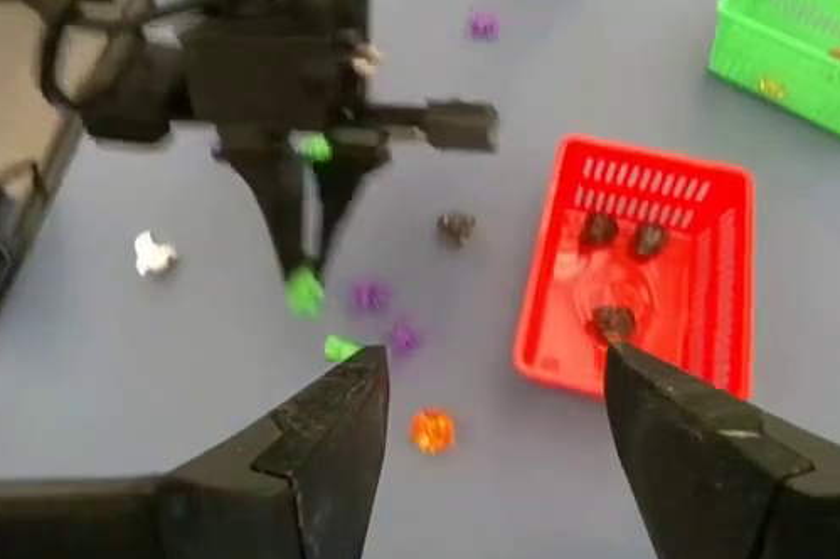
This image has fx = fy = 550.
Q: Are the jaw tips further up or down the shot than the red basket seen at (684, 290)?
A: The jaw tips are further down in the shot.
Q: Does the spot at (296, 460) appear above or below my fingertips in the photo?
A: In the photo, the spot at (296, 460) is below the fingertips.
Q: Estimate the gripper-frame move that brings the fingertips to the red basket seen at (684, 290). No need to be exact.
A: In the end effector's own frame, reaching the red basket seen at (684, 290) takes a move of 140 mm right, 67 mm down and 223 mm forward.
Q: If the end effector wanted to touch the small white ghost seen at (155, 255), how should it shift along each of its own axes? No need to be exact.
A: The gripper should go 196 mm left, 49 mm down and 239 mm forward.
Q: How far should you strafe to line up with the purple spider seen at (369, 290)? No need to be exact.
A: Something like 57 mm left.
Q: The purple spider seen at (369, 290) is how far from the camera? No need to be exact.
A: Maybe 346 mm.
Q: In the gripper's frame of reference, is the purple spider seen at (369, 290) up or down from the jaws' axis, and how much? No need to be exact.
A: The TCP, moving up or down in the end effector's frame to center on the purple spider seen at (369, 290), needs to go 69 mm down.
